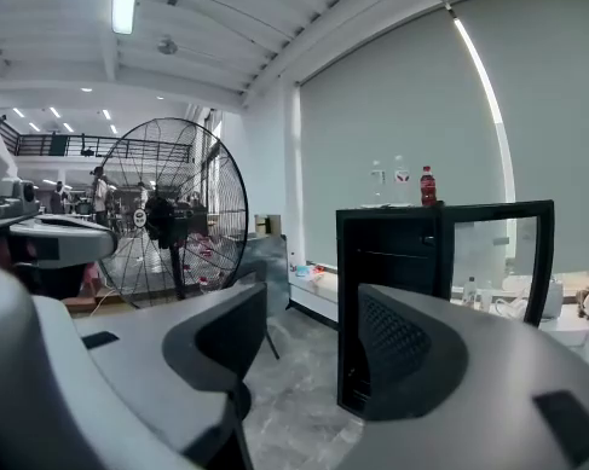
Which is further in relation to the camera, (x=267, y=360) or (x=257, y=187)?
(x=257, y=187)

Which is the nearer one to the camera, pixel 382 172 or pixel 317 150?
pixel 382 172

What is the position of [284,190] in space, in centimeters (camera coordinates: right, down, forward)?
(-10.6, -46.7, 187.8)

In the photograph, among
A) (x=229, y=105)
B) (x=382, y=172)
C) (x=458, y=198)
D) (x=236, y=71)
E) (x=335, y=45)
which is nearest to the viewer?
(x=382, y=172)

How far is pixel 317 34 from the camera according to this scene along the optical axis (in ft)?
3.711

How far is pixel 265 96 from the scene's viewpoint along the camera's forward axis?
205.7 centimetres

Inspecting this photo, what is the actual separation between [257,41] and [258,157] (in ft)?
4.819

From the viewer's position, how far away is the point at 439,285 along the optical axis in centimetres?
40.4

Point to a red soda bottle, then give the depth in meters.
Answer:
[428, 185], 0.595 meters

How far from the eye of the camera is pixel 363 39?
1007mm

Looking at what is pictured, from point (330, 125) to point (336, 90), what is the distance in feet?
1.240

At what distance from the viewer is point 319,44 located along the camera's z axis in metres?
1.227

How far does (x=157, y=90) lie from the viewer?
1.722 meters

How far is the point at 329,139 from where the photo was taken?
62.29 inches

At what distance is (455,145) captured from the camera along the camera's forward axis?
2.613 ft

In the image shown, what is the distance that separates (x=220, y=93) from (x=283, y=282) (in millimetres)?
2927

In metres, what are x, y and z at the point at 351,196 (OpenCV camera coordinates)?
(0.490, -0.326, 1.495)

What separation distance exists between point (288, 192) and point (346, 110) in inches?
39.56
